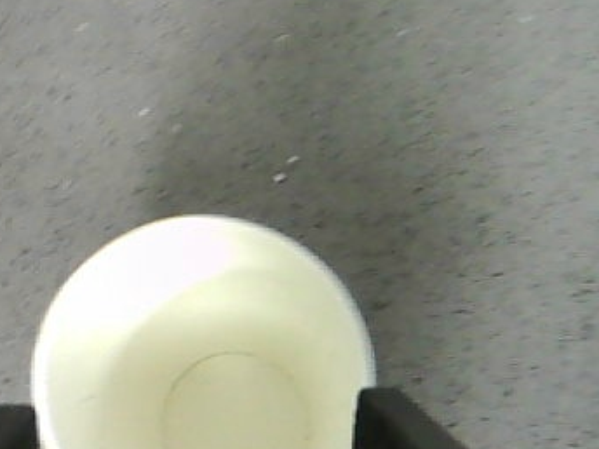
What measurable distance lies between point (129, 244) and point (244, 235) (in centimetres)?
3.3

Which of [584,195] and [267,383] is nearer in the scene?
[267,383]

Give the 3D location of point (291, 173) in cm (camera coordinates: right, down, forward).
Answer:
(-0.4, -2.2, 37.7)

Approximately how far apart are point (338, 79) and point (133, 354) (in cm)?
17.2

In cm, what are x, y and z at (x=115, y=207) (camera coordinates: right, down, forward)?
(-8.1, -0.7, 37.3)

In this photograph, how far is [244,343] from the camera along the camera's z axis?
0.331 metres

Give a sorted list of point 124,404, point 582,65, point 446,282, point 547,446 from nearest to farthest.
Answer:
1. point 124,404
2. point 547,446
3. point 446,282
4. point 582,65

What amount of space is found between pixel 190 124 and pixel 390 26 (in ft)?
0.337

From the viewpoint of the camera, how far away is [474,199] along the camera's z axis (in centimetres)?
37.3

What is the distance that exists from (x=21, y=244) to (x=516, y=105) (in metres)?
0.225

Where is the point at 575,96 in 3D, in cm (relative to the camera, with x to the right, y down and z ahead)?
(11.8, -5.5, 39.2)

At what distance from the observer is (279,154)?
14.99 inches

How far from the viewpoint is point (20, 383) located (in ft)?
1.135

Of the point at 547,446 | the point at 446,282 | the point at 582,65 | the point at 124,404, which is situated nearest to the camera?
the point at 124,404

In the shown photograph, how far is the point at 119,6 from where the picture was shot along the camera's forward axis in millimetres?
412

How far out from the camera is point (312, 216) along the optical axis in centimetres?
36.9

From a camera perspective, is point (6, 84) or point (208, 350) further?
point (6, 84)

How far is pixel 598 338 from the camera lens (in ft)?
1.155

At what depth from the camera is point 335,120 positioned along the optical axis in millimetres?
387

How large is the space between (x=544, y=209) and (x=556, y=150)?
0.092 feet

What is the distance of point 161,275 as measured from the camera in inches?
10.27

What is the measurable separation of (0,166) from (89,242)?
59 mm

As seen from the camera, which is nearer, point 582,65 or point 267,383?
point 267,383
